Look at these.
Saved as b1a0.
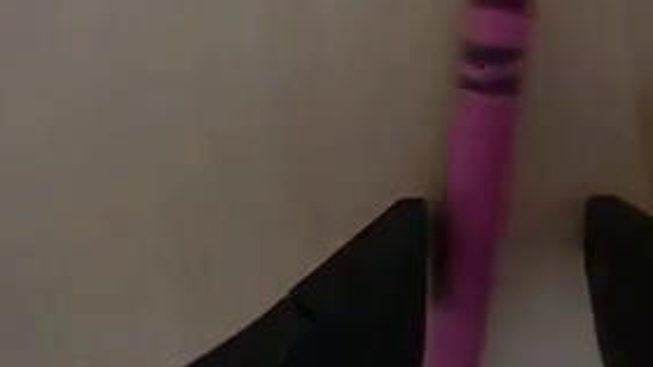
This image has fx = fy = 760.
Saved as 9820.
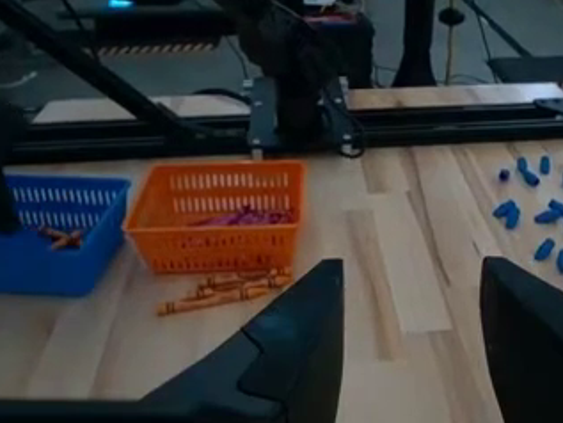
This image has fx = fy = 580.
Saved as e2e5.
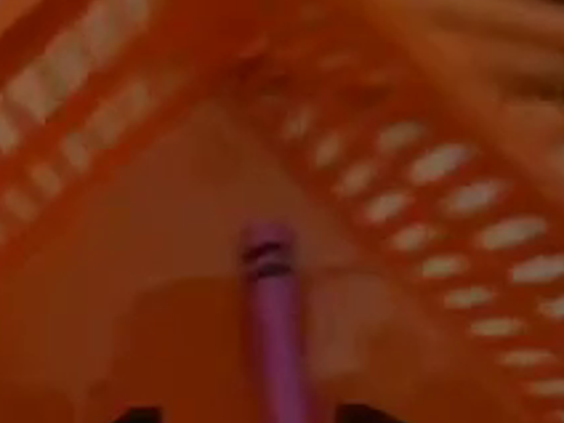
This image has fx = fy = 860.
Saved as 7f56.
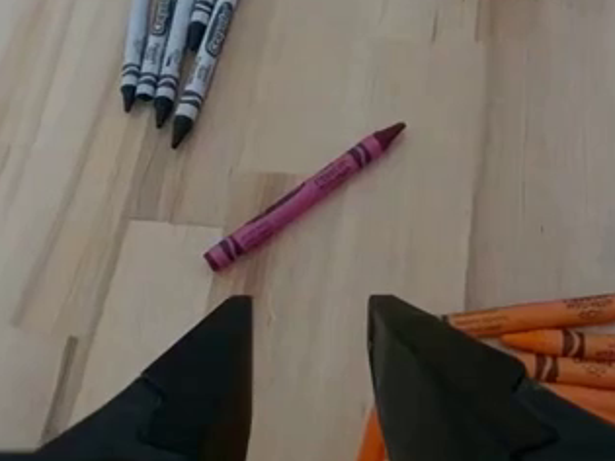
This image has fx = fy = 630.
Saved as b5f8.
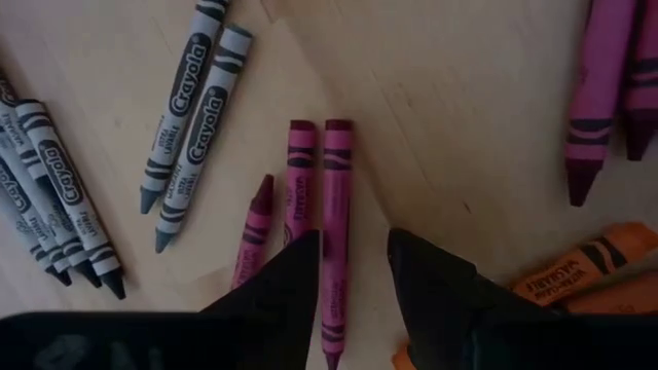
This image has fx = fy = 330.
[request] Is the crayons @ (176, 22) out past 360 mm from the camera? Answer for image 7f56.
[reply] no
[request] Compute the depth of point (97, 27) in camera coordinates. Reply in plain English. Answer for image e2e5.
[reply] It's about 128 mm away.
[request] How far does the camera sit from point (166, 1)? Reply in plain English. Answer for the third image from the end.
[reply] Roughly 135 mm.
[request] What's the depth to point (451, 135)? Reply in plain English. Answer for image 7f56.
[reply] 245 mm, roughly.
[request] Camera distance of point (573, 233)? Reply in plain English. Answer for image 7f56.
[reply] The depth is 224 mm.
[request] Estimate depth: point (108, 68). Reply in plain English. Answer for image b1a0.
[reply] Around 113 mm.
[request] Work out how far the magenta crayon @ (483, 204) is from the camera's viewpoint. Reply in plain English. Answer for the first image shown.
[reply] Close to 104 mm.
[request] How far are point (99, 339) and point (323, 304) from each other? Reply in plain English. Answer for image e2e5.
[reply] Best guess: 43 mm.
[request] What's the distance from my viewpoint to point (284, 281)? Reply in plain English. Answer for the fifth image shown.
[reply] Looks like 69 mm.
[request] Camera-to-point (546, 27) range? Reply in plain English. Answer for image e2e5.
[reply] 171 mm from the camera.
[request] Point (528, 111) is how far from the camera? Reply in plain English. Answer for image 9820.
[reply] Estimated at 734 mm.
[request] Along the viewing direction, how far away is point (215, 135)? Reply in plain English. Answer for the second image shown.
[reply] Estimated at 707 mm.
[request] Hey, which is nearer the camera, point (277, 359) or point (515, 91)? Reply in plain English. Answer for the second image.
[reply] point (277, 359)
